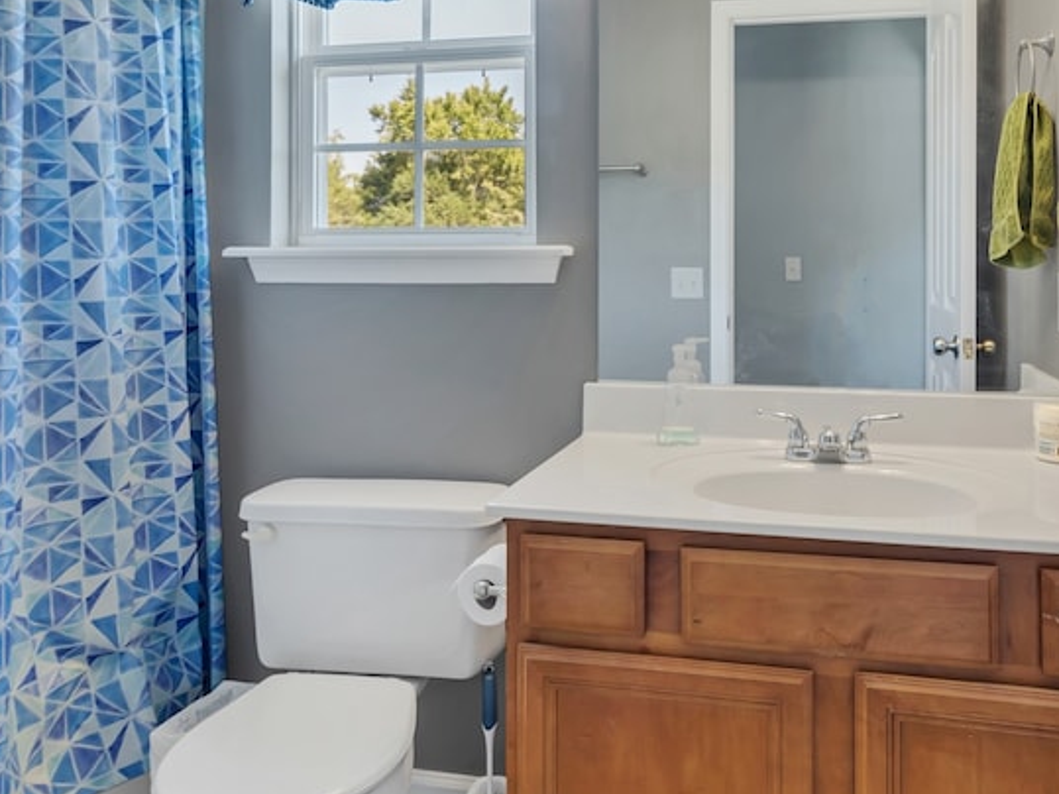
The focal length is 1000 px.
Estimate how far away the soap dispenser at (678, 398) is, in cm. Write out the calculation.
Opposite edges: (689, 338), (678, 445)
True size ~ 21.7 cm
Size in pixels = sqrt((689 - 678)**2 + (445 - 338)**2) = 108 px
Depth = focal length * true size / size in pixels = 1000 * 21.7 / 108 = 200.9 cm
